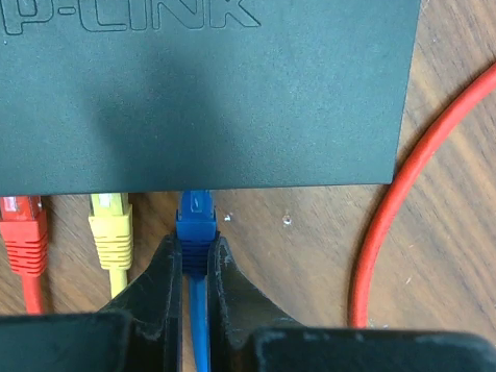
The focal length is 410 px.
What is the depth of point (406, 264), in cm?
16.0
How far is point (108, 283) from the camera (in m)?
0.160
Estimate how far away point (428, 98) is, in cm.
13.5
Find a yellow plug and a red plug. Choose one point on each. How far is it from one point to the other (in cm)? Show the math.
Yellow plug: at (110, 220), depth ≈ 13.2 cm
Red plug: at (22, 221), depth ≈ 13.1 cm
Offset in the image plane ≈ 2.8 cm
Depth offset = 13.2 - 13.1 = 0.1 cm
Distance = sqrt(offset in the image plane^2 + depth offset^2) = sqrt(2.8^2 + 0.1^2) = 2.8 cm
